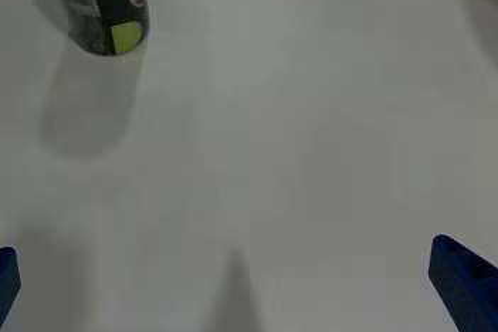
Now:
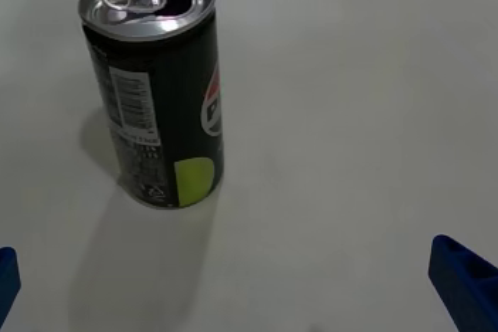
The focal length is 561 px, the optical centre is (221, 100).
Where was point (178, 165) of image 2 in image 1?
[113, 28]
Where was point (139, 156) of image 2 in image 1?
[85, 22]
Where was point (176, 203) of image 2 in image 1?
[113, 52]
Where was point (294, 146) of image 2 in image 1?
[203, 7]
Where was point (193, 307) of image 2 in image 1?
[127, 126]
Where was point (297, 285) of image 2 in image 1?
[198, 111]
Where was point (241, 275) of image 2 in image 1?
[161, 104]
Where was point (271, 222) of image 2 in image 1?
[183, 66]
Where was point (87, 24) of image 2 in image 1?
out of view
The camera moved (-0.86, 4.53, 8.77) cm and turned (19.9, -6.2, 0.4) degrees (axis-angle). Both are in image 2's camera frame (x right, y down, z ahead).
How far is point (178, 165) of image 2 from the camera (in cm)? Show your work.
Same point in image 1: (113, 28)
Lens distortion: small
With the camera's turn undone = (113, 28) rotated by (-19.9, 6.2, -0.4) degrees = (174, 226)
Disparity in y = 226 - 165 = 61 px
Pixels from centre = 226 - 100 = 126 px
Depth = (focal length * move down - pixels from centre * move ahead) / disparity = (561 * 4.53 - 126 * 8.77) / 61 = (2541.33 - 1105.02) / 61 = 1436.31 / 61 = 23.5 cm
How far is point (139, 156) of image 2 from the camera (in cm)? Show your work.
Same point in image 1: (85, 22)
Lens distortion: small
With the camera's turn undone = (85, 22) rotated by (-19.9, 6.2, -0.4) degrees = (147, 220)
Disparity in y = 220 - 156 = 64 px
Pixels from centre = 220 - 100 = 120 px
Depth = (focal length * move down - pixels from centre * move ahead) / disparity = (561 * 4.53 - 120 * 8.77) / 64 = (2541.33 - 1052.4) / 64 = 1488.93 / 64 = 23.3 cm
